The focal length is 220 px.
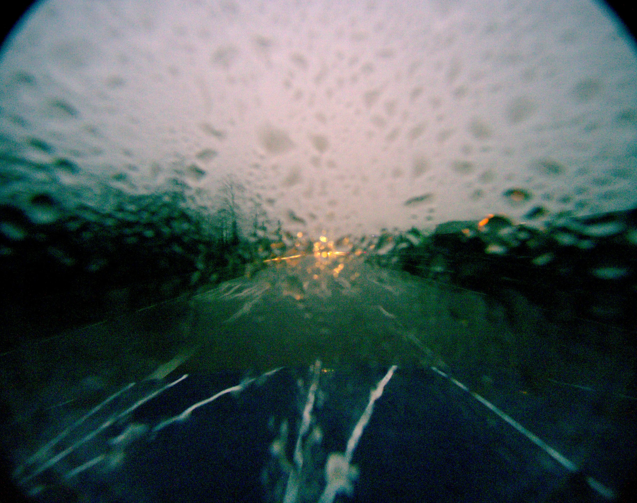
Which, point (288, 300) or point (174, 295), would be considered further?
point (174, 295)

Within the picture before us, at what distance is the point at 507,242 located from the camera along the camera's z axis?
2476 cm

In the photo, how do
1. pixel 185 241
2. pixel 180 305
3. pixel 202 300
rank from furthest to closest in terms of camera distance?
pixel 185 241, pixel 202 300, pixel 180 305

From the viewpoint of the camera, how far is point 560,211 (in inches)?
2336

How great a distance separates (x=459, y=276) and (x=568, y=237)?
15.9m

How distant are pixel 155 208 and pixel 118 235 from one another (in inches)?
1529

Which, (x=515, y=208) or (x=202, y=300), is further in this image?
(x=202, y=300)

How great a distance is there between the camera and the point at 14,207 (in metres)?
26.4

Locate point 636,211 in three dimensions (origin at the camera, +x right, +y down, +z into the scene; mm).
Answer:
(42061, -5614, 29687)

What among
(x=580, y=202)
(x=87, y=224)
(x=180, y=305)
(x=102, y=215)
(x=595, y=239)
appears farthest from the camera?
(x=102, y=215)

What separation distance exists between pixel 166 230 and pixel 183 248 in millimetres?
1366

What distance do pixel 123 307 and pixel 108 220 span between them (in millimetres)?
46026

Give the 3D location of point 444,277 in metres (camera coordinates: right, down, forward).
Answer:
(6.06, 1.17, 10.90)

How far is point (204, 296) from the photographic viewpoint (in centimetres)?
945

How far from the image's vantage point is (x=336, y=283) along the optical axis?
11605 millimetres

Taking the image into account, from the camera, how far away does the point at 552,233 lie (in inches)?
843

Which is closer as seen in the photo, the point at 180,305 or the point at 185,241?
the point at 180,305

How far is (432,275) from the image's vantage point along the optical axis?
12.0 m

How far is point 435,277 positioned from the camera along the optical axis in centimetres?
1148

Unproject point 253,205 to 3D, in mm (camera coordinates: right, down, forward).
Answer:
(-18663, -13695, 62756)

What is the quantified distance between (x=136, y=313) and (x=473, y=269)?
39.8 feet

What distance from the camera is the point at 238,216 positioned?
49.9 m

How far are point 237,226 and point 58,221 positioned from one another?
26.7m
